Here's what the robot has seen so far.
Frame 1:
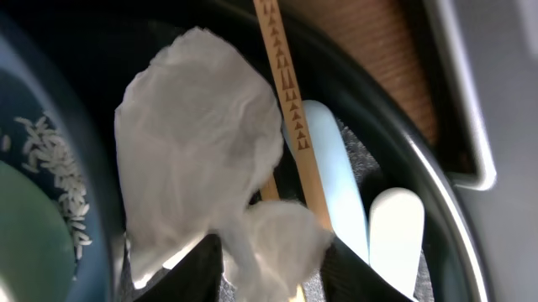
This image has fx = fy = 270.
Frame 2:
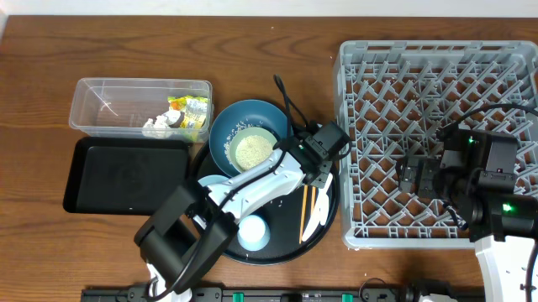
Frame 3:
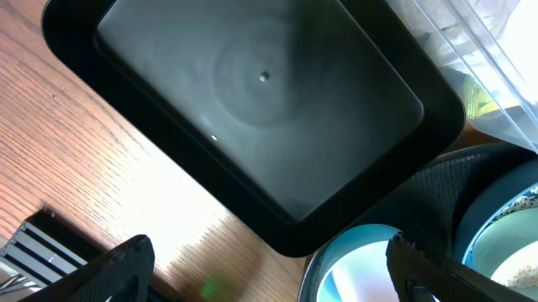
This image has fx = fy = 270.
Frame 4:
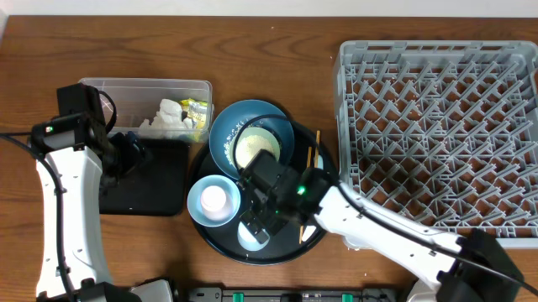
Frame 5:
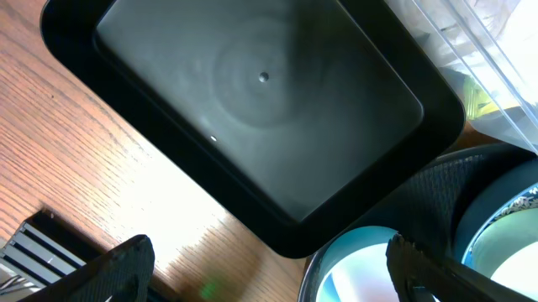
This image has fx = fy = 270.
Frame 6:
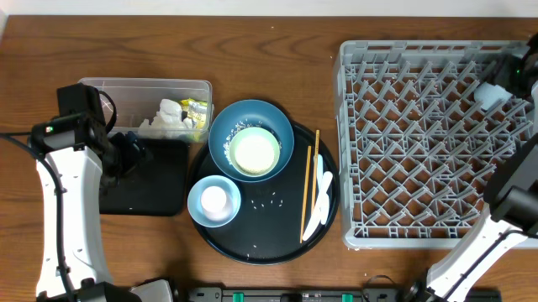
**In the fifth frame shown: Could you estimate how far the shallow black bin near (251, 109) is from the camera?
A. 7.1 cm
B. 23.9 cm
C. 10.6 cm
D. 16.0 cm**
B.

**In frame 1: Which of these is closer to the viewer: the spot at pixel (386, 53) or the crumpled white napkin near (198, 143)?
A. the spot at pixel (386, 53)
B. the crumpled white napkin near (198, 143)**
B.

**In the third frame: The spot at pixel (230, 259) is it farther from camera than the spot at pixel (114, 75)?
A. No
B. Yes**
B.

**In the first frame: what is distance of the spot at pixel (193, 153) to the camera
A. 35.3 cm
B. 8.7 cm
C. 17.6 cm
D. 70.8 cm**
B.

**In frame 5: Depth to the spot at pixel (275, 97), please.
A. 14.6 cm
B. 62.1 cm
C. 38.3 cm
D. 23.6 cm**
D.

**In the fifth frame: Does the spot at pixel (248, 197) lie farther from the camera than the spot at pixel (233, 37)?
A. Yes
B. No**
A.

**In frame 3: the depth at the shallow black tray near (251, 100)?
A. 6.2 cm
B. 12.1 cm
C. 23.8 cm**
C.

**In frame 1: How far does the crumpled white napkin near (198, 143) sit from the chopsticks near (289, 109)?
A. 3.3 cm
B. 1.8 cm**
A.

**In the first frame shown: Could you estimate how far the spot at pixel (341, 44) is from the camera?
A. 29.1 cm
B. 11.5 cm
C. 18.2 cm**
B.

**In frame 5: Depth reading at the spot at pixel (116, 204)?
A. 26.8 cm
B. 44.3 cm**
A.

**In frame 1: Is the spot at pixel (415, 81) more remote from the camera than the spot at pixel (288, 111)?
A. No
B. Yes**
B.

